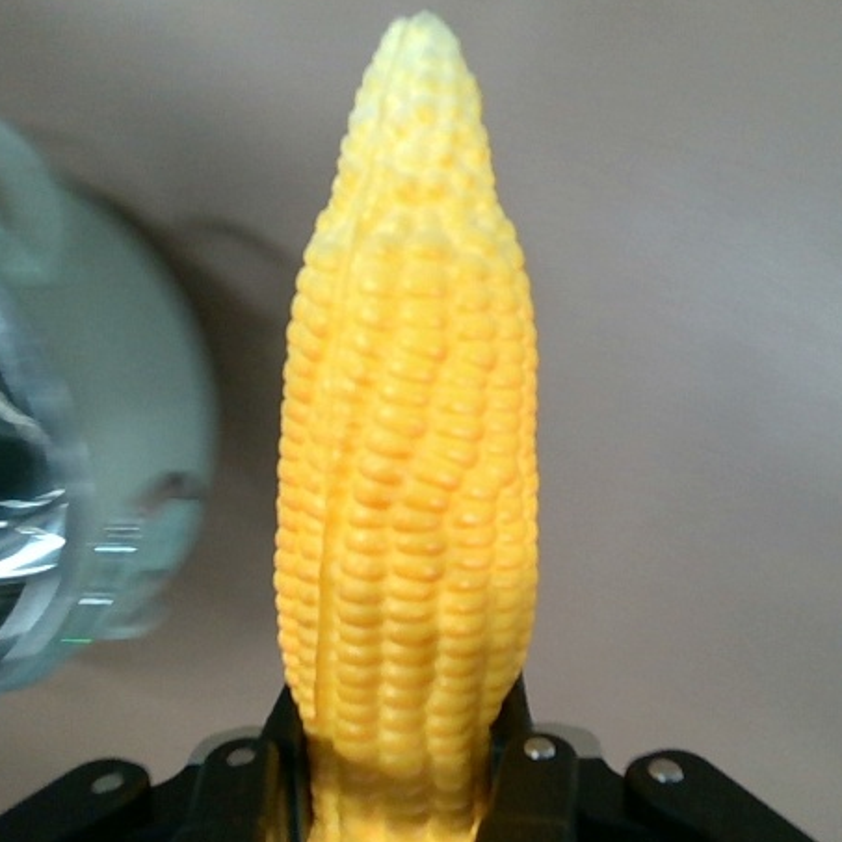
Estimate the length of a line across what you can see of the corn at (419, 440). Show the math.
Physical span ~ 4.1 cm
Endpoints: (281, 440), (534, 440)
Span in pixels = 534 - 281 = 253 px
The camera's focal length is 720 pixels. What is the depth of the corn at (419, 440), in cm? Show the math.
Depth = focal length * physical span / span in pixels = 720 * 4.1 / 253 = 11.7 cm
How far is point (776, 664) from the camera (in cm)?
40.2
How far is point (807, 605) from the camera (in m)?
0.39
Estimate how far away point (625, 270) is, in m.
0.35
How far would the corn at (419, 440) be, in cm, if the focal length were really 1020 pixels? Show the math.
Depth = focal length * physical span / span in pixels = 1020 * 4.1 / 253 = 16.5 cm
